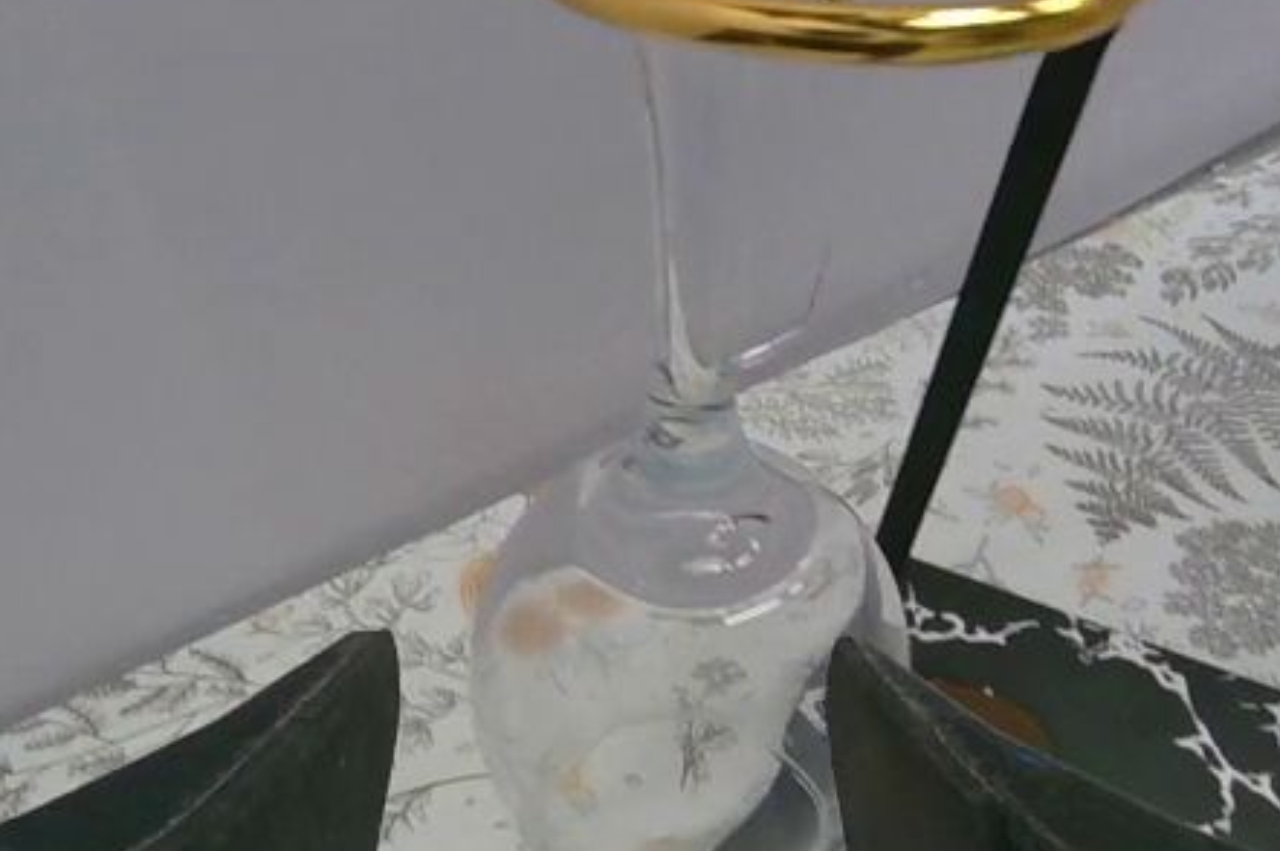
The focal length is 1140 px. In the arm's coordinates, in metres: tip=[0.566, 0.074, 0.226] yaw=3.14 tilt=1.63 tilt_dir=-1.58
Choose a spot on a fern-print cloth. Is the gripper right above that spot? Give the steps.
Fern-print cloth: at (1266, 441)
Going straight down, the gripper lands at: (612, 663)
Offset right in the image ≈ 0.253 m
Offset up in the image ≈ 0.250 m
Image right, in the arm's axes = (cos(yaw), sin(yaw)) = (cos(3.14), sin(3.14)) = (-1.000, 0.002)
Image up, in the arm's axes = (-sin(yaw), cos(yaw)) = (-0.002, -1.000)
Move = offset right × image right + offset up × image up = 0.253 × (-1.000, 0.002) + 0.250 × (-0.002, -1.000) = (-0.254, -0.249) m
Target = tip + move = (0.566, 0.074) + (-0.254, -0.249) = (0.312, -0.175) m
Length of the move = √((-0.254)² + (-0.249)²) = 0.356 m
Lined up (within 0.02 m)? 0.356 ≥ 0.02, so no
